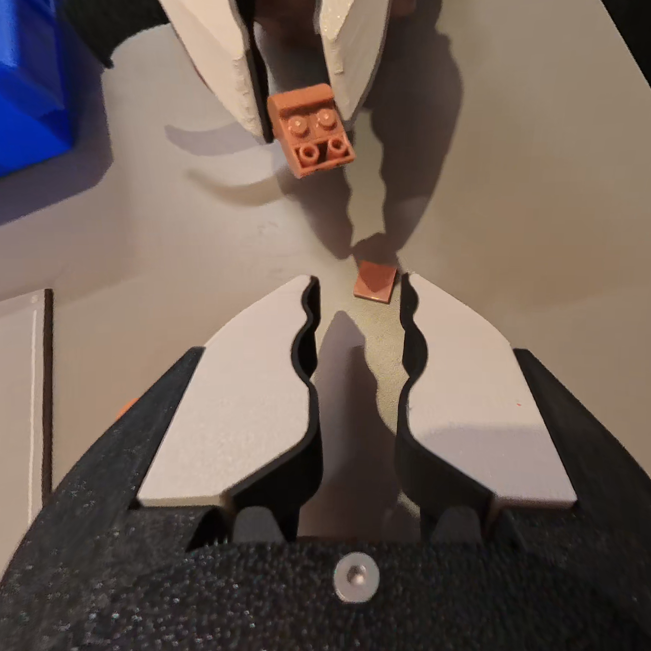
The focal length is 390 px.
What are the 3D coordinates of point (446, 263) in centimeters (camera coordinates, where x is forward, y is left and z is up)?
(16.4, -5.3, 2.7)

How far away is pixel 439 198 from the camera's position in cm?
17.1

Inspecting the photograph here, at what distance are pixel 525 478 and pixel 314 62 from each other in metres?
0.222

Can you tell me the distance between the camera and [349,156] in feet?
0.340

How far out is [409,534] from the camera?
0.474 feet

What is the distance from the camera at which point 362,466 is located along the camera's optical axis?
154 millimetres

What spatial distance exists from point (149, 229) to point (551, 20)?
22.6 centimetres

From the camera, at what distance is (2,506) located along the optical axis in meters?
0.185

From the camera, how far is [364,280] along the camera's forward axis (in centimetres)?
16.9

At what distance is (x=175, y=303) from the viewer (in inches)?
7.54

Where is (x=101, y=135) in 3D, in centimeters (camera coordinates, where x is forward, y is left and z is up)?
(22.7, 12.3, 10.7)

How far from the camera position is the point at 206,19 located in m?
0.103

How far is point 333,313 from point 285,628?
0.432 ft

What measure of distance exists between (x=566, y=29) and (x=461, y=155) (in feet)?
0.277

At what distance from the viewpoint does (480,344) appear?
0.091 meters

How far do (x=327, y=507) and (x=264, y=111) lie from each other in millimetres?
139

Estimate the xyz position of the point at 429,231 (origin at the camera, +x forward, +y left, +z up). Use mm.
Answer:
(169, -47, 42)

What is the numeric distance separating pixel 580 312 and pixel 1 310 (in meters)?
0.268
